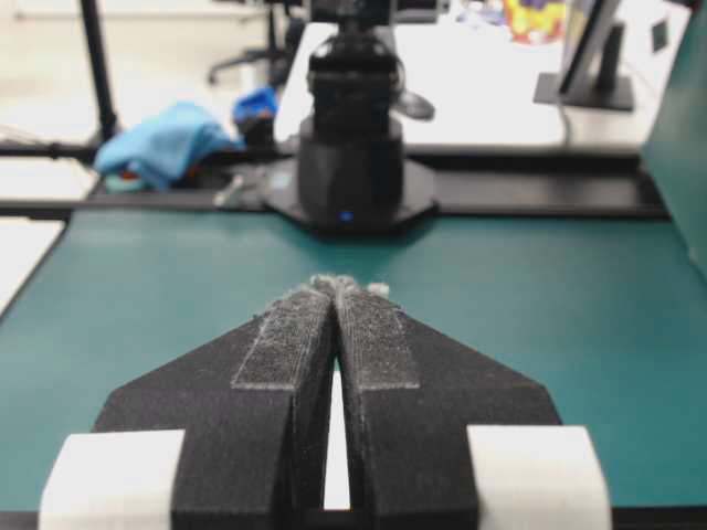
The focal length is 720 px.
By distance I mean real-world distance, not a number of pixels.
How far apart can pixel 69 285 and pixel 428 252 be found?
362 millimetres

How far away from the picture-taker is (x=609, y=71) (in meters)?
1.326

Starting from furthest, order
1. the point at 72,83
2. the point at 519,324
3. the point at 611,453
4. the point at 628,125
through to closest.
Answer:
1. the point at 72,83
2. the point at 628,125
3. the point at 519,324
4. the point at 611,453

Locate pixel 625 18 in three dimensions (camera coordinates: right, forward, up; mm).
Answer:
(549, 1422, 510)

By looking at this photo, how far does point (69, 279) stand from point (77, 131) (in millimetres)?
2373

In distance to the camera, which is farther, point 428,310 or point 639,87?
point 639,87

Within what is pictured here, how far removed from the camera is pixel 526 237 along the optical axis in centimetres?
79.6

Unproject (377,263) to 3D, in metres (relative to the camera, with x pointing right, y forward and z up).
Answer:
(0.029, 0.741, 0.012)

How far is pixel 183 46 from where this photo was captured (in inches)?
152.49

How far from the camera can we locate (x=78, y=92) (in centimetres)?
327.5

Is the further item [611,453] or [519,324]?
[519,324]

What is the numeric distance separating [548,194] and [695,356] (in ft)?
1.049

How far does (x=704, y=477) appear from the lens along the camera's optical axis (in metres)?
0.501

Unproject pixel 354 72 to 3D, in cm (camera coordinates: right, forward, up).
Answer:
(0.5, 72.0, 20.4)

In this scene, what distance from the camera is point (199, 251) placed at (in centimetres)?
75.1

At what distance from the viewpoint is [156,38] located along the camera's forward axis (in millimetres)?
4026

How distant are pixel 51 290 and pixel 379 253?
1.071 feet

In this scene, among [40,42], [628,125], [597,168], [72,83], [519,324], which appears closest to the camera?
[519,324]

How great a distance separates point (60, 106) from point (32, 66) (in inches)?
26.63

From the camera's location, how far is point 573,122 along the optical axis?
1.139 m

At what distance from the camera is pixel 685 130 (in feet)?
2.661

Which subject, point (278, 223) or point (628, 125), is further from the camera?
point (628, 125)

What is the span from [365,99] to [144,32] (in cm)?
382.1
